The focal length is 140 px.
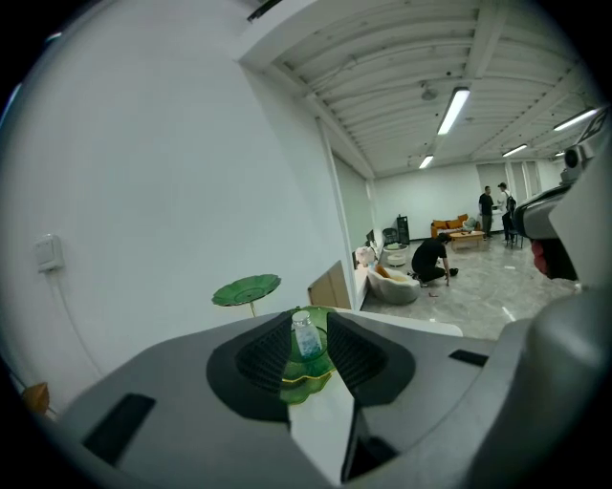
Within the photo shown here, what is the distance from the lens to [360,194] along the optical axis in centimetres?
374.7

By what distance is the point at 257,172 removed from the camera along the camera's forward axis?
2.324 ft

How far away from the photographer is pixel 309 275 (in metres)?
1.010

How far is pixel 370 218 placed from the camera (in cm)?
444.6

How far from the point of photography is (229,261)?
0.546 m

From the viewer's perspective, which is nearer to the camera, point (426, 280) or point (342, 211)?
point (342, 211)

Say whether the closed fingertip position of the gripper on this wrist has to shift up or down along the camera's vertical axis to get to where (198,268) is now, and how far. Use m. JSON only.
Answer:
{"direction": "down", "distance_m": 0.044}

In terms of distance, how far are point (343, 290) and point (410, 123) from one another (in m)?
3.172

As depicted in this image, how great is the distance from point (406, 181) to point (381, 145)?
9.039 feet

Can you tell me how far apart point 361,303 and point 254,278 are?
205.9cm

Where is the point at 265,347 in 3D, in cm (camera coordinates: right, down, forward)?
(-2.4, 5.9, 6.9)

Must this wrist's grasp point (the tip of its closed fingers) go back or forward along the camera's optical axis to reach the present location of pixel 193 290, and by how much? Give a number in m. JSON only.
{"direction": "forward", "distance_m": 0.304}

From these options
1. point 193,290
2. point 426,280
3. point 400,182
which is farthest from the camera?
point 400,182

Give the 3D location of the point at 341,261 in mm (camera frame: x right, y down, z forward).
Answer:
(362, 210, 1543)

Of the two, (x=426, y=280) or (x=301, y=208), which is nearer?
(x=301, y=208)

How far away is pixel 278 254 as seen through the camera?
788mm

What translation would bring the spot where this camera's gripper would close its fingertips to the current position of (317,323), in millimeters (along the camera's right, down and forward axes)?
(14, 138, 203)

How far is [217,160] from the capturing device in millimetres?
518

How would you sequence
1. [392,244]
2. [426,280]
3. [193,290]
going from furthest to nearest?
[392,244] → [426,280] → [193,290]

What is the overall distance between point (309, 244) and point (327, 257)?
292 mm

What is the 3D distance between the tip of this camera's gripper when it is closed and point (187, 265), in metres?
0.522

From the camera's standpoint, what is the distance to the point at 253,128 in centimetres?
68.9

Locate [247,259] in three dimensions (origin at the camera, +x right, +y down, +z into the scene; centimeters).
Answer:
(-27.7, 7.8, 61.9)

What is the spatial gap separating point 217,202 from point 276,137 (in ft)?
2.209

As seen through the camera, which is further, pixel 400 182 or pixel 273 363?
pixel 400 182

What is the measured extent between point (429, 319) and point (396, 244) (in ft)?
8.245

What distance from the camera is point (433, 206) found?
14.028ft
